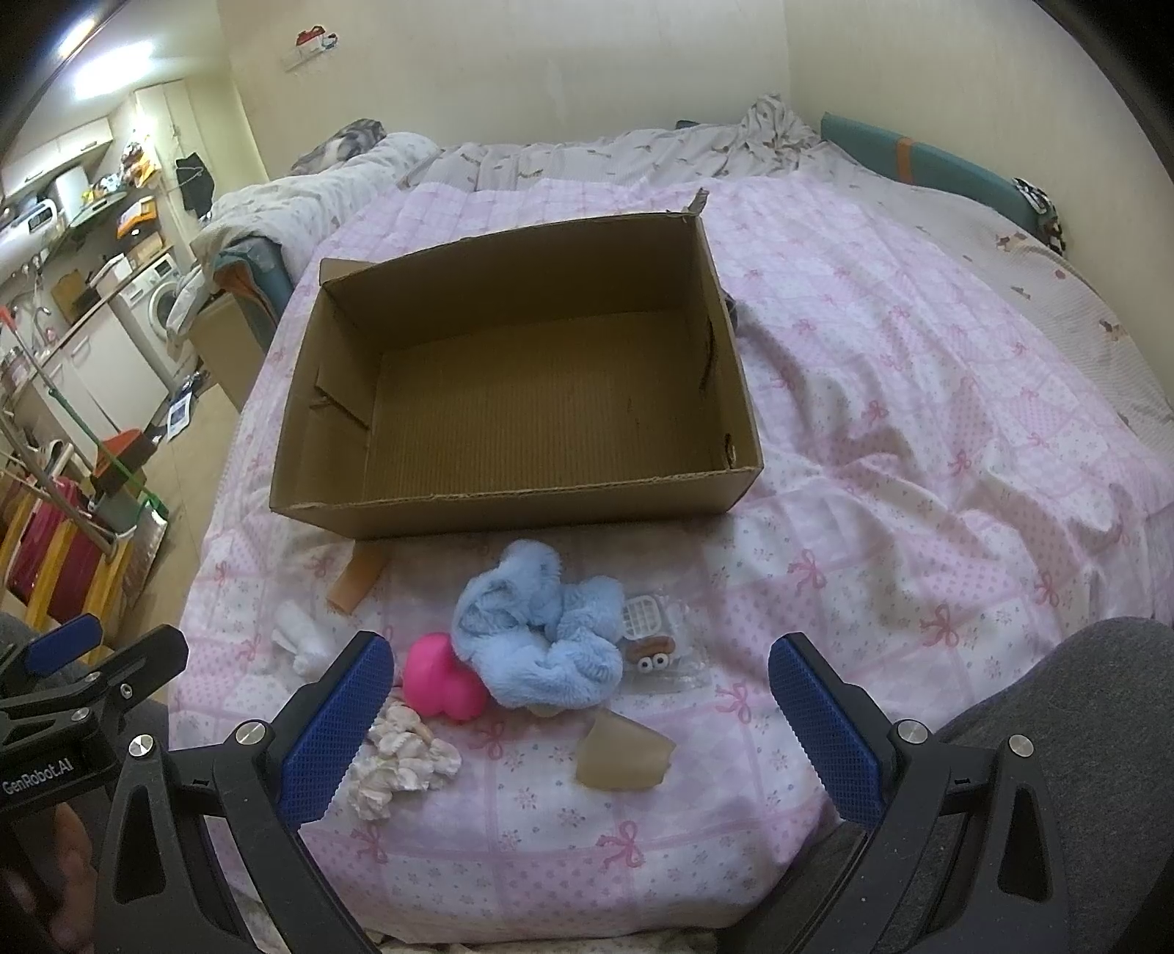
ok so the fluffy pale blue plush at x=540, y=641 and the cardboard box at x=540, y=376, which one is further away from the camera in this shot cardboard box
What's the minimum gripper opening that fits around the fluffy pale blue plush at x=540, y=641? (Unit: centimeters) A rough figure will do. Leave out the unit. 8
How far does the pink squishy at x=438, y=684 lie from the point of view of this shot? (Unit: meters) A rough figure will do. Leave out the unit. 0.21
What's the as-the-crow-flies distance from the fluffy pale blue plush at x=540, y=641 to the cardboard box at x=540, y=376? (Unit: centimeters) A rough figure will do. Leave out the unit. 21
